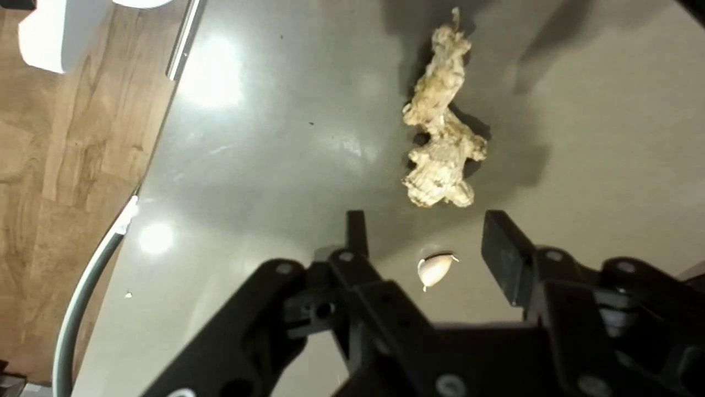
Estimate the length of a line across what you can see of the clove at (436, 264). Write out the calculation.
Actual size ≈ 2.9 cm
Edges: (420, 278), (451, 253)
Size in pixels = √((451 - 420)² + (278 - 253)²) = 40 px
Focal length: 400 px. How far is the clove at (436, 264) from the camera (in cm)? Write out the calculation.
Depth = focal length × actual size / size in pixels = 400 × 2.9 / 40 = 29.0 cm
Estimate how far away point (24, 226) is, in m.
1.43
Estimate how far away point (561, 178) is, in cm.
25.3
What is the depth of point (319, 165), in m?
0.24
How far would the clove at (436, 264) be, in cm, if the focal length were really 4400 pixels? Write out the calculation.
Depth = focal length × actual size / size in pixels = 4400 × 2.9 / 40 = 319.0 cm
